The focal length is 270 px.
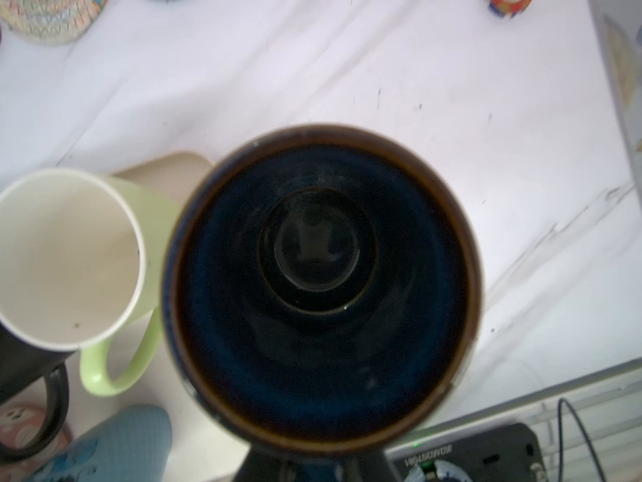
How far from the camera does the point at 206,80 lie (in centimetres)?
22.2

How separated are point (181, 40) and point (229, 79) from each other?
0.050 m

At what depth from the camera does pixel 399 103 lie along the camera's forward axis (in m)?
0.231

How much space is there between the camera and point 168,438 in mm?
229

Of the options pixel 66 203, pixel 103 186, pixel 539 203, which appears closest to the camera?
pixel 103 186

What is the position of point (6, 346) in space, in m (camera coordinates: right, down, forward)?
(-0.158, 0.050, 0.132)

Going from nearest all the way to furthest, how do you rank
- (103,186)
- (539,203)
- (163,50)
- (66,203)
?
1. (103,186)
2. (66,203)
3. (163,50)
4. (539,203)

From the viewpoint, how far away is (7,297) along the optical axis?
0.128 metres

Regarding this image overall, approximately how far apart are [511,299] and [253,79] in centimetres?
28.8

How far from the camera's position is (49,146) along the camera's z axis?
21.9 centimetres

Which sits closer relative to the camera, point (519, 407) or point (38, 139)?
point (38, 139)

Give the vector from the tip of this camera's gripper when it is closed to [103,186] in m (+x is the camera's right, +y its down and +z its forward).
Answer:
(-0.098, -0.070, 0.025)

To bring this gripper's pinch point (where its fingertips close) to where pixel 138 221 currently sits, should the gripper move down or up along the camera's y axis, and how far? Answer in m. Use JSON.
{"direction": "up", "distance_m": 0.055}

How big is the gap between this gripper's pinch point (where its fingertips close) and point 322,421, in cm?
3.4

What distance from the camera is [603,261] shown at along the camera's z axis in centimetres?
24.8

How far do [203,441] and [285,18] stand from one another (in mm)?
352

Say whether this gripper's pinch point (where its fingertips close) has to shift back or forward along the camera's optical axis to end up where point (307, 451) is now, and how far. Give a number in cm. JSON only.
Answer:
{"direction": "back", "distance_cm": 4.0}

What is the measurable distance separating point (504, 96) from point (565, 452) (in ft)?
0.991

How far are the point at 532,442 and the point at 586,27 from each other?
34.0 centimetres

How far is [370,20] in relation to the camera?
0.225m

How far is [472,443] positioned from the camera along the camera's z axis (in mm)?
250

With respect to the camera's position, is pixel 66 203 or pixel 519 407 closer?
pixel 66 203

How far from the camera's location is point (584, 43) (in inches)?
9.28

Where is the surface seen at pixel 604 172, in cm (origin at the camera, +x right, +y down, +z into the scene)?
(24.8, -5.7, 24.4)

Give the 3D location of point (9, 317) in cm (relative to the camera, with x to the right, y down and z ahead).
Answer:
(-14.9, 3.4, 12.5)

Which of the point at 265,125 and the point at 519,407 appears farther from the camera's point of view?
the point at 519,407

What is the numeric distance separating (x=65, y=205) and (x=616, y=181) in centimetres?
41.7
